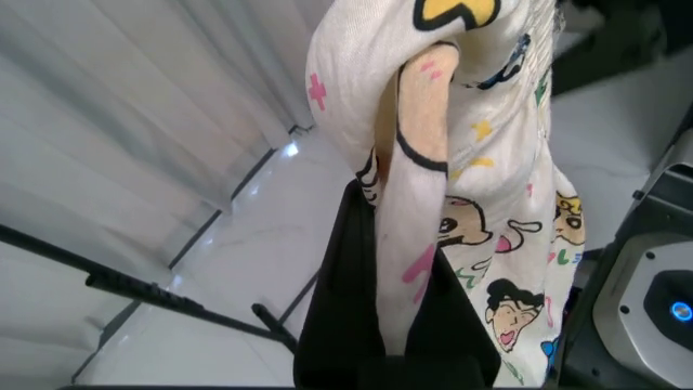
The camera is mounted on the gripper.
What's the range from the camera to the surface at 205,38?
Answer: 1.2 meters
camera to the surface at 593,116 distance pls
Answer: 1.2 meters
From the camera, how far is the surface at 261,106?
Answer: 1.5 meters
